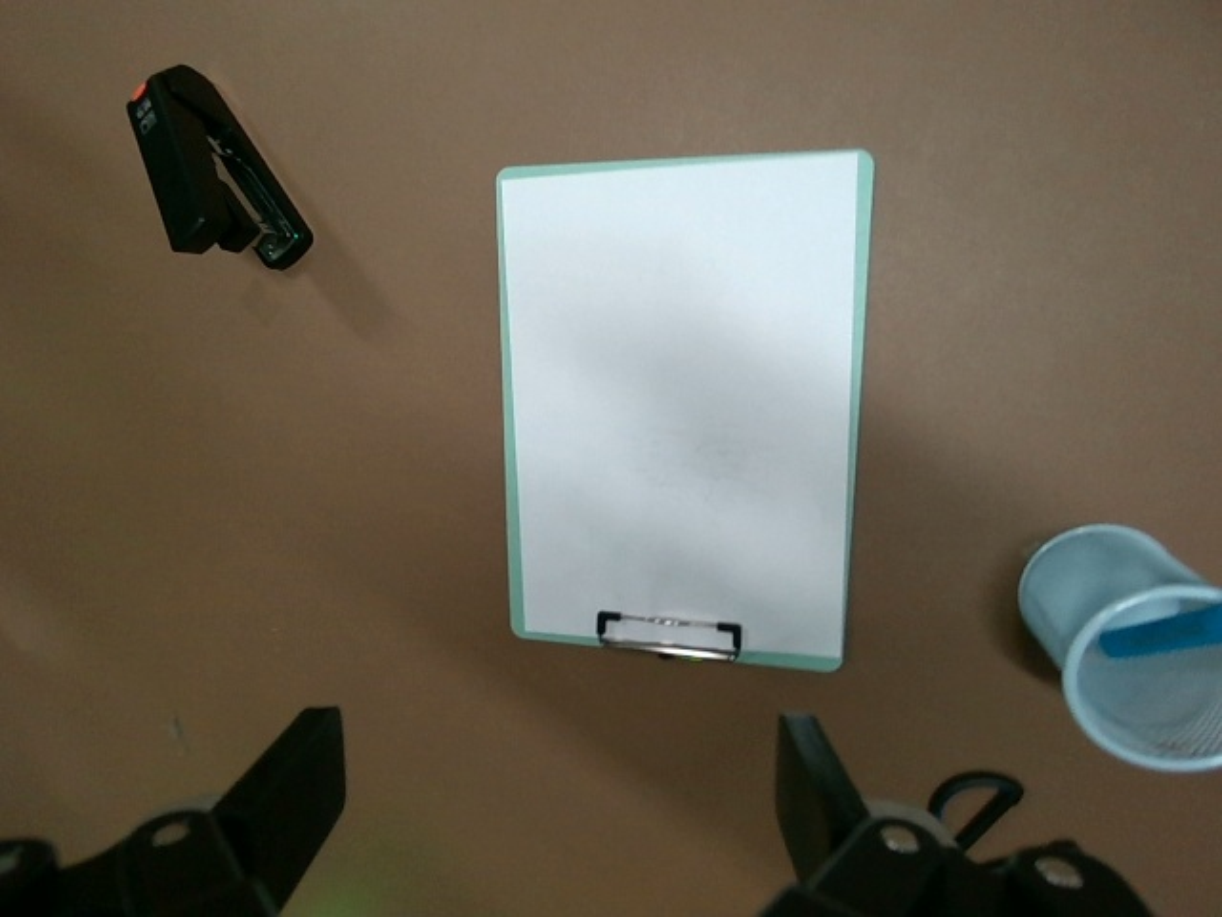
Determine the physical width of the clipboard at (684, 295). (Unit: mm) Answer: 221 millimetres.
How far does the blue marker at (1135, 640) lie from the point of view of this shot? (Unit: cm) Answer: 36.5 centimetres.
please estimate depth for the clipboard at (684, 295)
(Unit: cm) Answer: 44.2 centimetres.
